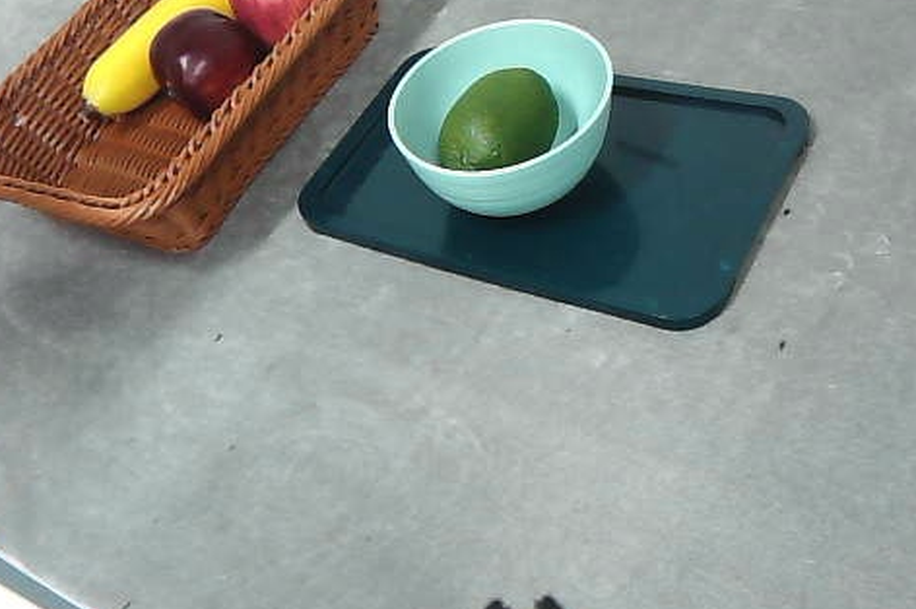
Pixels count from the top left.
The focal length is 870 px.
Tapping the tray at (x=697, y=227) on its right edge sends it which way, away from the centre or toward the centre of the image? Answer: toward the centre
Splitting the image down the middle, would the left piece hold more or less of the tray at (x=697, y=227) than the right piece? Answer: less
